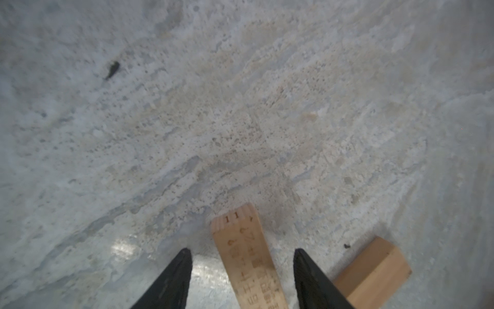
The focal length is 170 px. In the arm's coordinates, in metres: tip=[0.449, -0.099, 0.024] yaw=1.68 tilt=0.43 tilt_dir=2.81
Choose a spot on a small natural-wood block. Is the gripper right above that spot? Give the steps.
Small natural-wood block: pixel (235, 228)
Where the gripper would land: (243, 255)
Gap right in the image ≈ -0.006 m
Gap up in the image ≈ 0.019 m
Image right, in the arm's axes = (cos(yaw), sin(yaw)) = (cos(1.68), sin(1.68)) = (-0.109, 0.994)
Image up, in the arm's axes = (-sin(yaw), cos(yaw)) = (-0.994, -0.109)
Move = gap right × image right + gap up × image up = -0.006 × (-0.109, 0.994) + 0.019 × (-0.994, -0.109) = (-0.018, -0.008) m
Target = tip + move = (0.449, -0.099) + (-0.018, -0.008) = (0.431, -0.107) m
Length of the move = √((-0.018)² + (-0.008)²) = 0.01970 m
Lined up (within 0.02 m)? 0.01970 < 0.02, so yes
